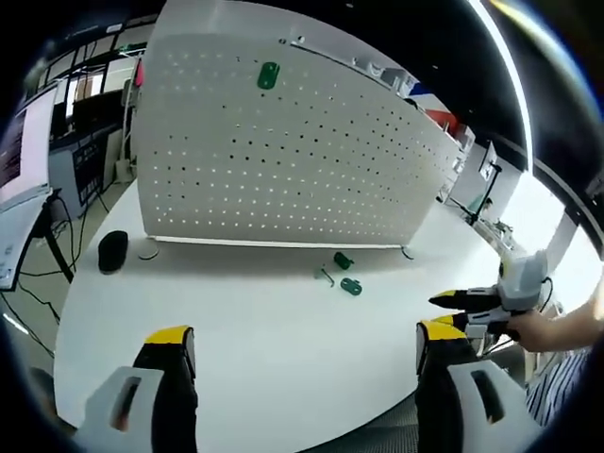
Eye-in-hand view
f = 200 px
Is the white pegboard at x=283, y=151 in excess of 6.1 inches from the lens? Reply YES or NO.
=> YES
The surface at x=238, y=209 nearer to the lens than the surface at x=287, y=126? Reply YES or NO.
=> NO
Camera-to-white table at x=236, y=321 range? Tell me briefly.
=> I'd say 10.3 inches.
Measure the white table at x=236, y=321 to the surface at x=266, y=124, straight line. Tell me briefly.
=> Best guess: 11.7 inches.
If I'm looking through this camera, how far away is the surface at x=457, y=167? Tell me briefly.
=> It's 133.3 inches away.
